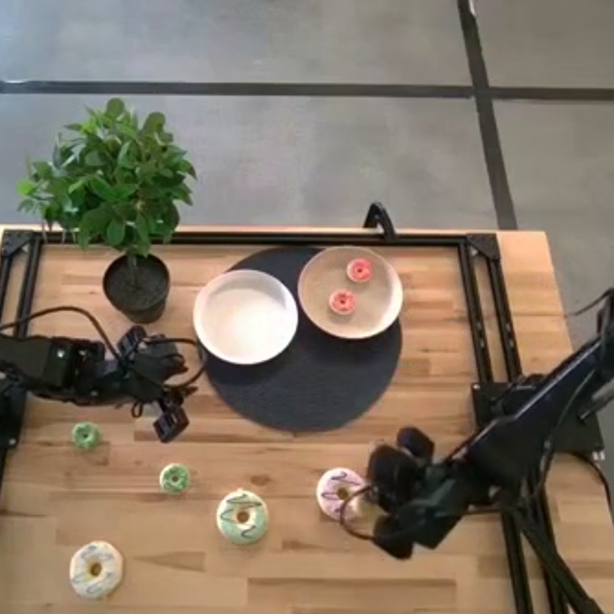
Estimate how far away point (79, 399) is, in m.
0.748
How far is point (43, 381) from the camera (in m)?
0.726
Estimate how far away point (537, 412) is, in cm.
68.7
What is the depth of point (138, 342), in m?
0.882
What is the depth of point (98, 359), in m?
0.763
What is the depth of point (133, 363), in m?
0.737
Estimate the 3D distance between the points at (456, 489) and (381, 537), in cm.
13.5
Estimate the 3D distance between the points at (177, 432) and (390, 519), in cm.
31.7
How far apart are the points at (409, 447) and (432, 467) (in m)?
0.074
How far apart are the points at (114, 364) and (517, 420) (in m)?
0.488
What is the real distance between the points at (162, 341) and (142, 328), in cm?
8.2
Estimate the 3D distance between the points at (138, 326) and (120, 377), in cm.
17.9
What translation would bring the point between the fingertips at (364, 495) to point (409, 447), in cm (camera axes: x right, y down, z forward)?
5.4, -8.5, -5.2
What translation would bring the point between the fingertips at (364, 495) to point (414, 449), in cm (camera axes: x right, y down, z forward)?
6.2, -8.2, -5.2
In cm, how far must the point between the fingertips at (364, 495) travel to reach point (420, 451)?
11.6
